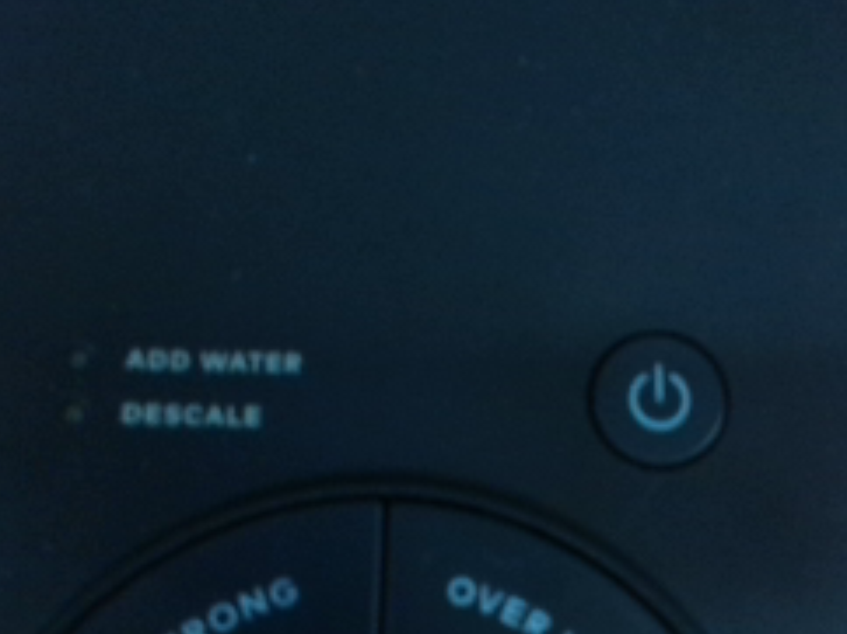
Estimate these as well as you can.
Give your best guess for how wide the power button is.

0.011 m

